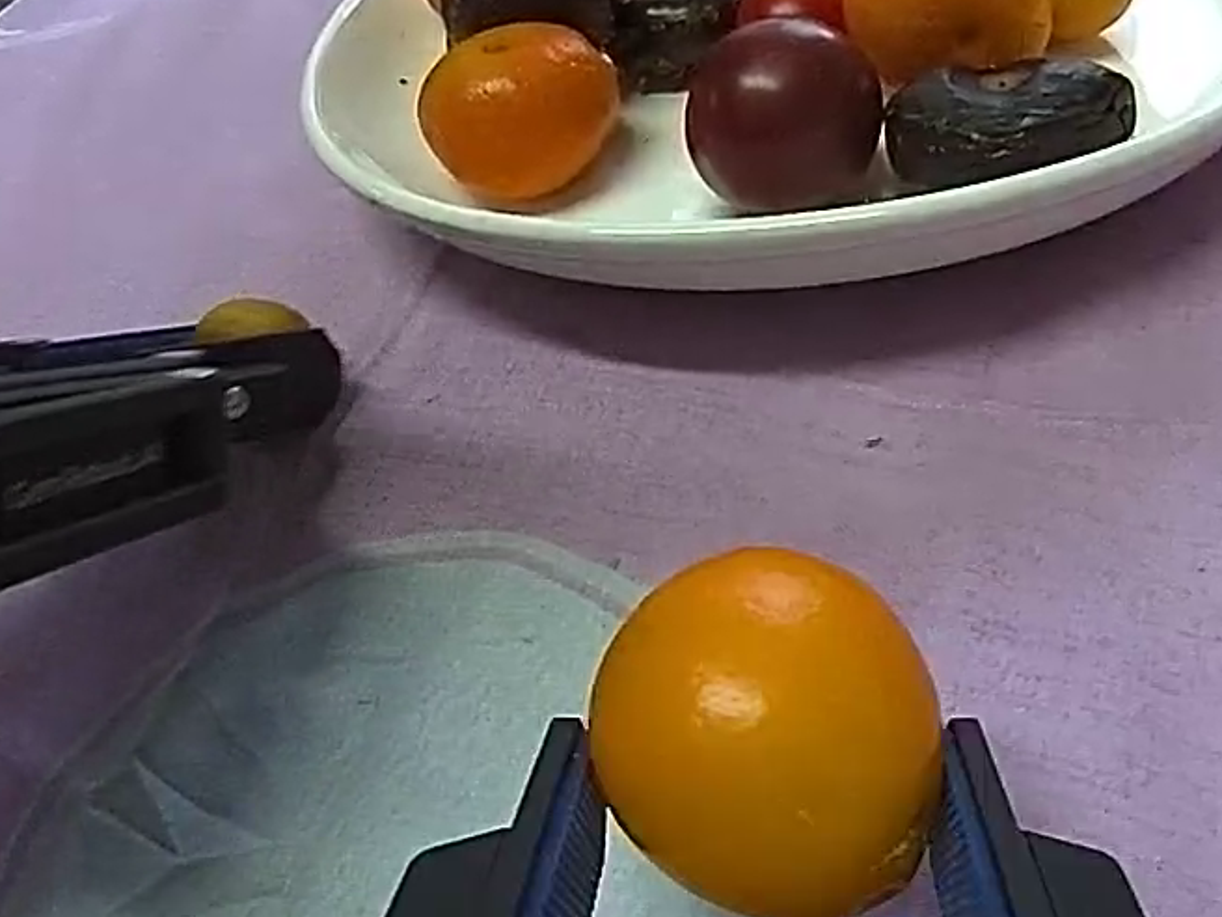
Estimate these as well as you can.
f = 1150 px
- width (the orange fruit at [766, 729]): 3.6 centimetres
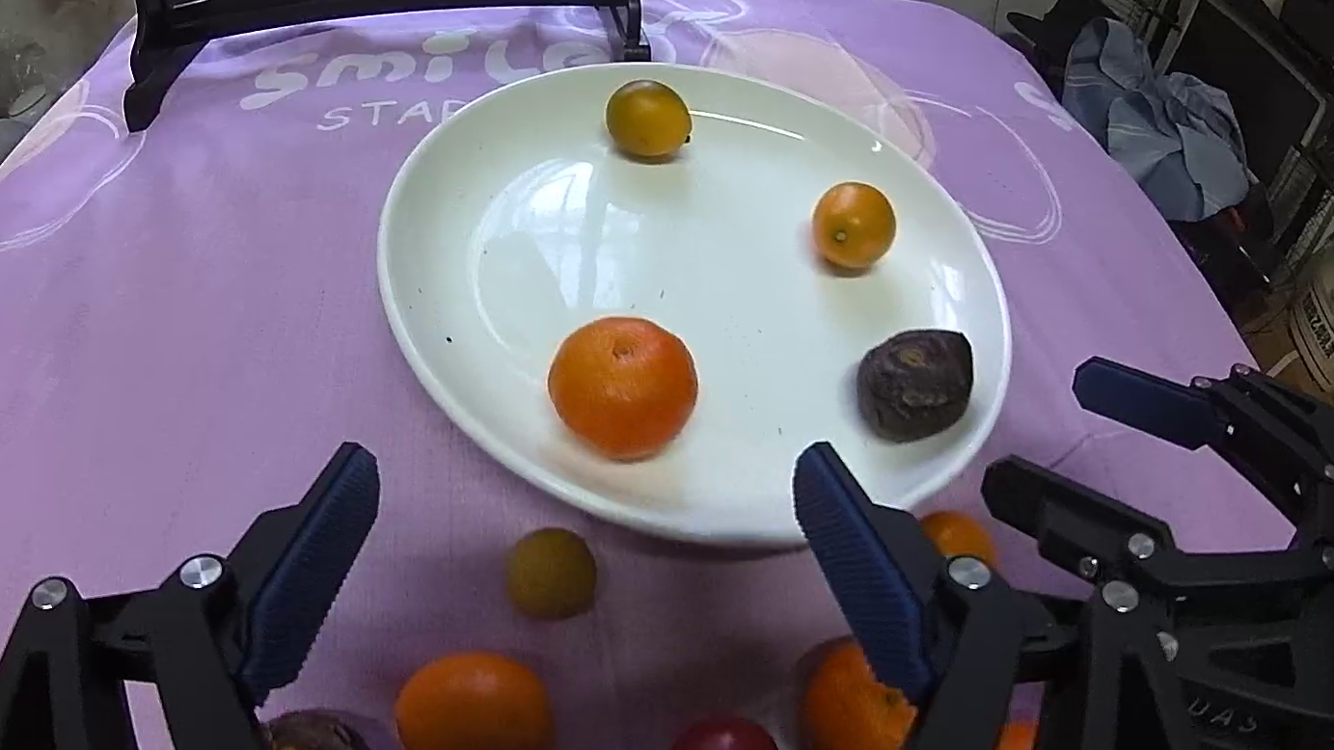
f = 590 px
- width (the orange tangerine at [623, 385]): 4.3 centimetres
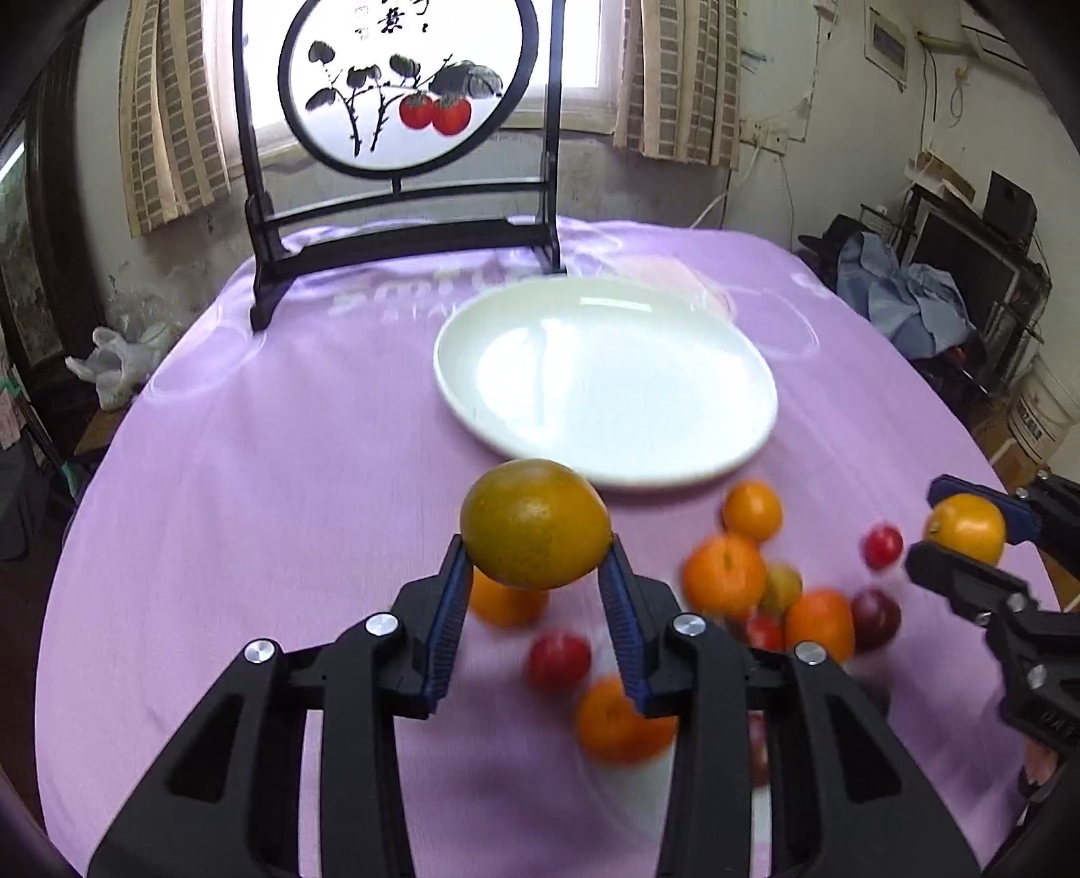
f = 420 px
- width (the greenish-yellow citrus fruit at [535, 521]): 3.7 centimetres
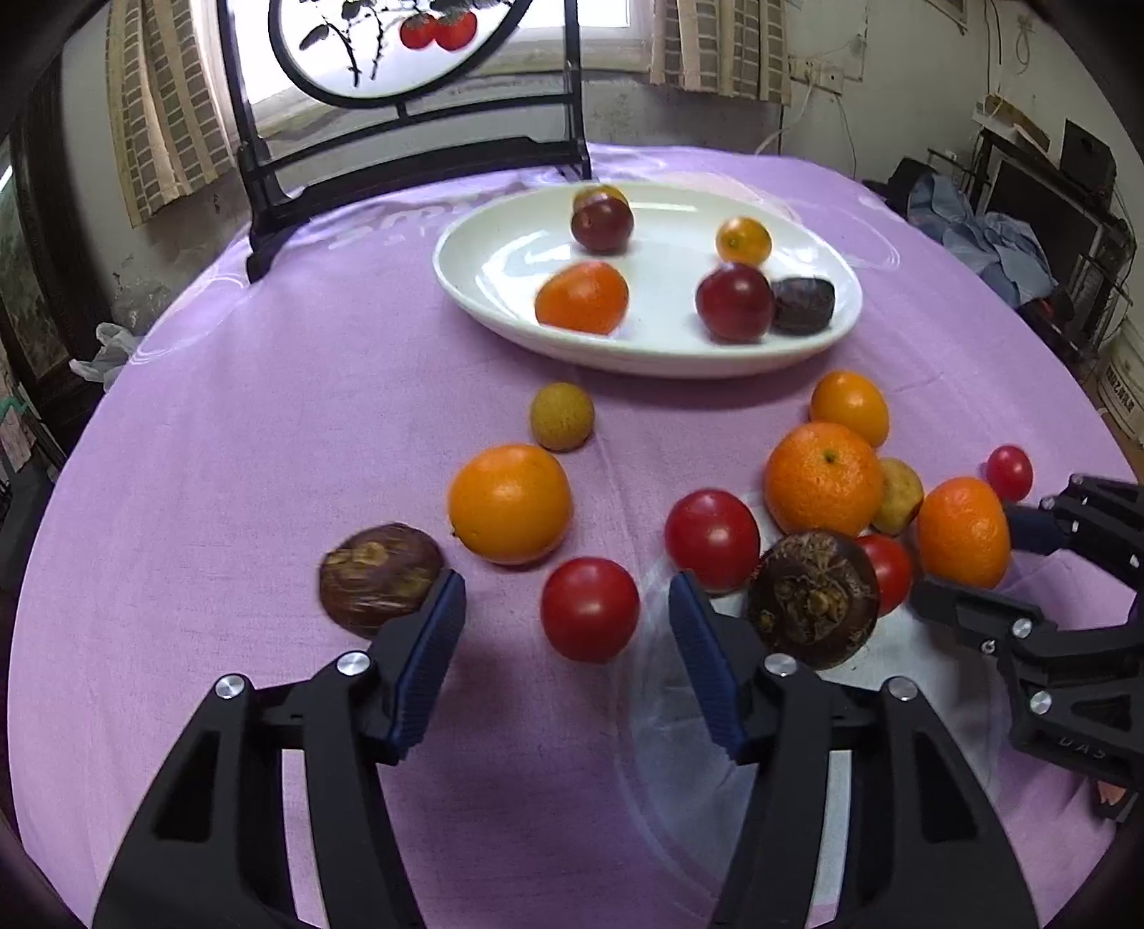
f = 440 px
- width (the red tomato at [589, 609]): 2.7 centimetres
